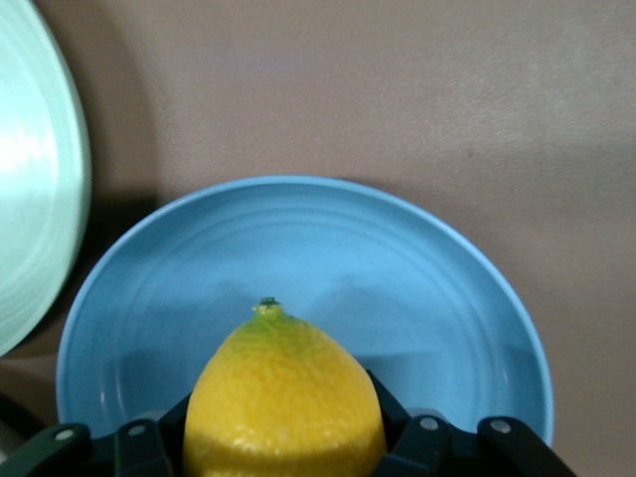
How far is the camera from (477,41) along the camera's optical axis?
144mm

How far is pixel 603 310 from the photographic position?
0.525ft

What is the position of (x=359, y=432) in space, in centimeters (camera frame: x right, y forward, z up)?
(1.0, 9.7, -4.9)

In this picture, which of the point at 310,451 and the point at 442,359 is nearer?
the point at 310,451

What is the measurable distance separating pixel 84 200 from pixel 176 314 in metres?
0.06

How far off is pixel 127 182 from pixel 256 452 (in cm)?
12.8

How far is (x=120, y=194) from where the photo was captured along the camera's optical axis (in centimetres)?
16.8

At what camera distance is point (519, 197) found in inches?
6.06

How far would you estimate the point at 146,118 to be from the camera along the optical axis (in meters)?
0.16

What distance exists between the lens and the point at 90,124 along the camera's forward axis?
16.3 centimetres

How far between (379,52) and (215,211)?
0.290 ft

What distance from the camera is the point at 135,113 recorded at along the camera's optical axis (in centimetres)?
16.1

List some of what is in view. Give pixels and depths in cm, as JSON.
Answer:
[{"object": "lemon", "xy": [282, 397], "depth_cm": 9.5}, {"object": "blue plate", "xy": [397, 288], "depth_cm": 15.6}]

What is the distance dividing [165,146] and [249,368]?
0.11 m

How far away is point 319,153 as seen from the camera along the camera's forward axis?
157 millimetres

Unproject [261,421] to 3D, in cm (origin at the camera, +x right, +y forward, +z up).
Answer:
(-1.4, 9.1, -4.3)

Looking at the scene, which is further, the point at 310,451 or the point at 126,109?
the point at 126,109

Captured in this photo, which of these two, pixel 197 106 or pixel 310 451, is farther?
pixel 197 106
